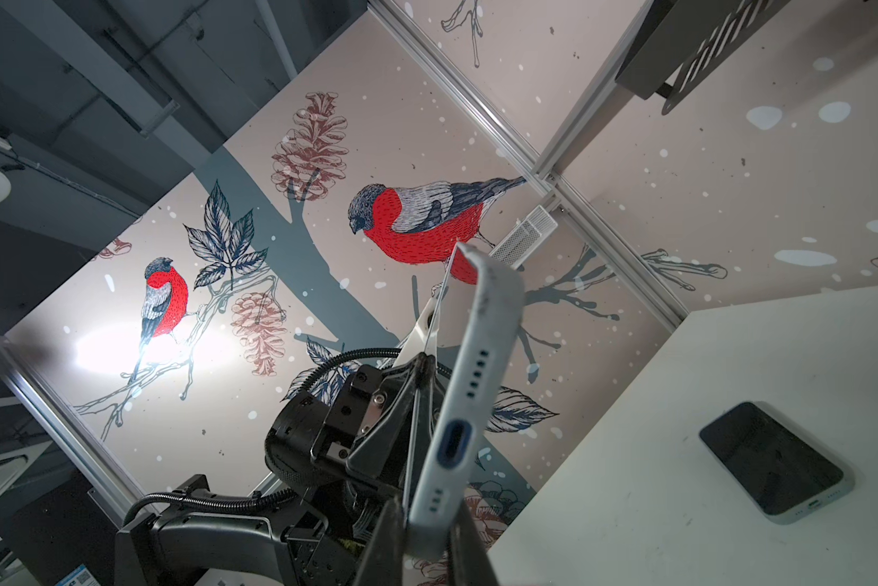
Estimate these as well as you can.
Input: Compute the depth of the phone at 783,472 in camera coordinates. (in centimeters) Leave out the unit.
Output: 35.3
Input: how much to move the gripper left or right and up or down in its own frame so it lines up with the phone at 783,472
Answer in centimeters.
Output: right 35.2, down 20.0
